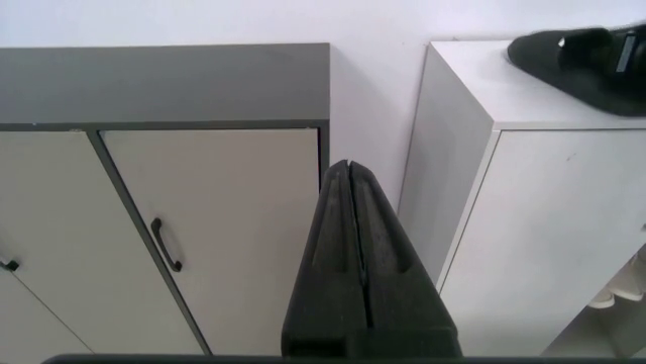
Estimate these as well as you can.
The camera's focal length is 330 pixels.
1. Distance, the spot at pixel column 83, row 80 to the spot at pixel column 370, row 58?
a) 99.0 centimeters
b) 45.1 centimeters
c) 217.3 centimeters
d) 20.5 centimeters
b
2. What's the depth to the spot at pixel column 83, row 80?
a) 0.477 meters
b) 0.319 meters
a
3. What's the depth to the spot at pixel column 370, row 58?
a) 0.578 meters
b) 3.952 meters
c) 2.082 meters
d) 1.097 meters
a
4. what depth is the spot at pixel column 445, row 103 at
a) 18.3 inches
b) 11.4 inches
a
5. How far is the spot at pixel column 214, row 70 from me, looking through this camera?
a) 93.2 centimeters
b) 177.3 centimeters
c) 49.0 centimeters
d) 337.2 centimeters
c
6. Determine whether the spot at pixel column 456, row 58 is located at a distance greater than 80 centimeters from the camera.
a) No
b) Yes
a
